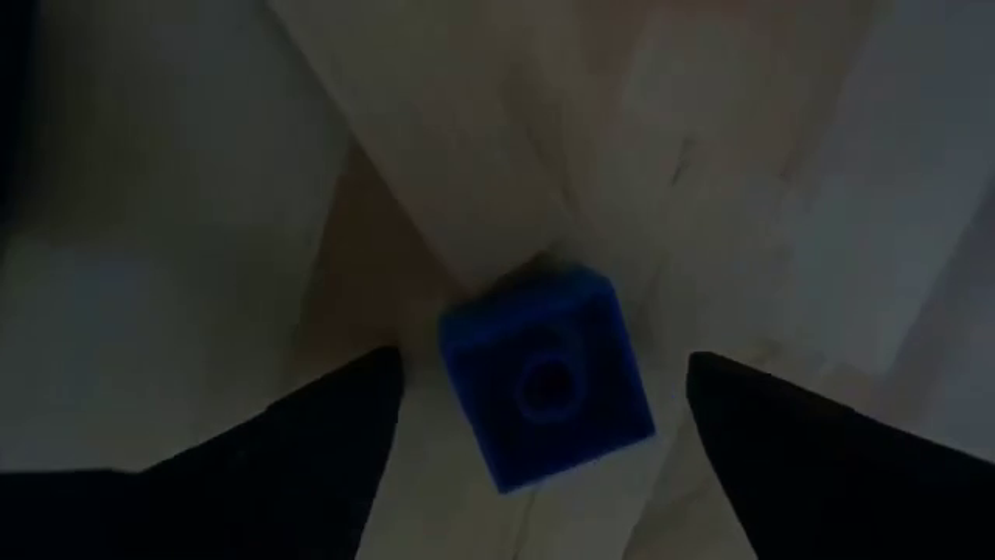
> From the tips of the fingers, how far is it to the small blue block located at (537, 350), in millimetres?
15 mm.
